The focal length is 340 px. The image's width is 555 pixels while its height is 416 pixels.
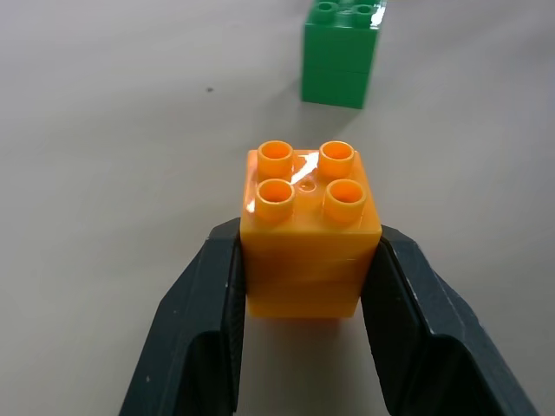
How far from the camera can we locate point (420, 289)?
2.54 inches

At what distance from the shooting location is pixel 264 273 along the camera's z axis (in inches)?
3.34

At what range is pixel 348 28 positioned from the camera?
0.470 feet

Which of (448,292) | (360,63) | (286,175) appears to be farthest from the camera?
(360,63)

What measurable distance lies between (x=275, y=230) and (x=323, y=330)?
0.03 metres

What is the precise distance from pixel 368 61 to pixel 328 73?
0.062 ft

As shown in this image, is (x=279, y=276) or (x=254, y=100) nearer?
(x=279, y=276)

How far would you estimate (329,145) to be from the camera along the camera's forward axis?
0.09 m

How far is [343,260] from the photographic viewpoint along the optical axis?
81 mm

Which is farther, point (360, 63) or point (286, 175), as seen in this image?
point (360, 63)

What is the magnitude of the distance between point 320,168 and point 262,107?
0.312 ft

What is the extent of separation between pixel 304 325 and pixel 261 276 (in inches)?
0.71

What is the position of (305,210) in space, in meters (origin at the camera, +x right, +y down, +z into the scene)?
(0.007, 0.000, 0.080)

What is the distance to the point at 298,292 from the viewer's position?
0.09 m

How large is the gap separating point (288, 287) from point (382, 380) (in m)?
0.03

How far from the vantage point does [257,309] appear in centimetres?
9.3

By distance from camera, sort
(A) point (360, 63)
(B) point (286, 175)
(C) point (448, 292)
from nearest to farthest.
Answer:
(C) point (448, 292)
(B) point (286, 175)
(A) point (360, 63)

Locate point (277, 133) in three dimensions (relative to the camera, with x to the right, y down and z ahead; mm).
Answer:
(0, -35, 161)

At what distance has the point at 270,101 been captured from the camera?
0.578 ft

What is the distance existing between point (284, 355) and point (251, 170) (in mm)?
50

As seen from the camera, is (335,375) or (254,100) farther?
(254,100)

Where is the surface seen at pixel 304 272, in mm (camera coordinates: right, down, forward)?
(7, 16, 85)

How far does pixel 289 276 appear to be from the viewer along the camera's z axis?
85 mm
